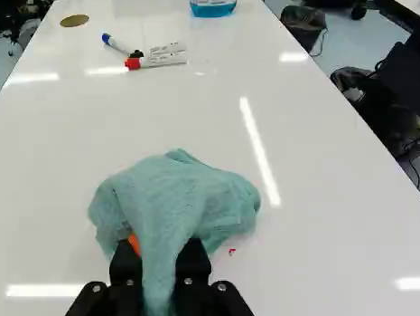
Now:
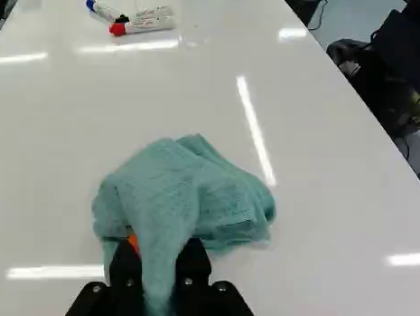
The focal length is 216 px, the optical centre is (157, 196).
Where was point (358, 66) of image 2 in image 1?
[362, 93]
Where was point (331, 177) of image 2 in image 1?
[352, 219]
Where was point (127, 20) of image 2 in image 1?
[142, 55]
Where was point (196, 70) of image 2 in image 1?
[209, 104]
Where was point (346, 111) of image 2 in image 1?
[362, 149]
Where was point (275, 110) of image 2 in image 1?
[291, 146]
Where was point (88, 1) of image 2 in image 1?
[104, 35]
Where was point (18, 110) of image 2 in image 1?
[34, 142]
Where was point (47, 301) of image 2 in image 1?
out of view
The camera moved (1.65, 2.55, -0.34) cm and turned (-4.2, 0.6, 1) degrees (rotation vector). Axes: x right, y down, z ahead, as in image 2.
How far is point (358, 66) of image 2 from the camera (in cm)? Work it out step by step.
Match in image 1: (362, 93)
Lens distortion: too large to triangulate
Estimated depth ≈ 89.0 cm
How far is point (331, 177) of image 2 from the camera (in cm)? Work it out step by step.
Match in image 1: (352, 219)
Lens distortion: small
With the camera's turn undone = (352, 219) rotated by (4.2, -0.6, -1) degrees = (347, 200)
Disparity in y = 200 − 177 = 23 px
Pixels from centre = 200 − 196 = 4 px
Depth = (focal length × move down − pixels from centre × move ahead) / disparity = (216 × 2.55 − 4 × (-0.34)) / 23 = (550.8 − (-1.36)) / 23 = 552.16 / 23 = 24.0 cm
